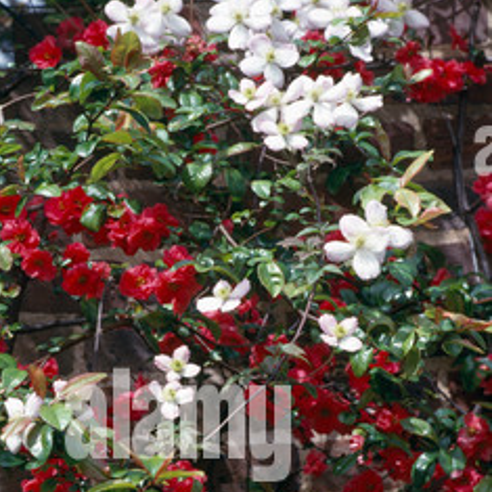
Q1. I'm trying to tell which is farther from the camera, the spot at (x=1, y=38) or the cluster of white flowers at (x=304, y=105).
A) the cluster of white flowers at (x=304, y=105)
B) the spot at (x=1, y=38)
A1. B

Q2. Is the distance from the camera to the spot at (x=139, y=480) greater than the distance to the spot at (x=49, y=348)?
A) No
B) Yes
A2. A

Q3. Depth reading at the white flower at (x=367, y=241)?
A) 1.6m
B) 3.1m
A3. A

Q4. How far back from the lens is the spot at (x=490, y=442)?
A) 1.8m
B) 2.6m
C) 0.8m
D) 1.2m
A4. A

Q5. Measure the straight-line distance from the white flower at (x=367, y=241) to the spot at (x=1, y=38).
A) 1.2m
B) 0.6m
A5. B

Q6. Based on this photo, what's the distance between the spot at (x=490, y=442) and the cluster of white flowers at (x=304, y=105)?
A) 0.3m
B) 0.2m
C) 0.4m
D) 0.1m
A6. C

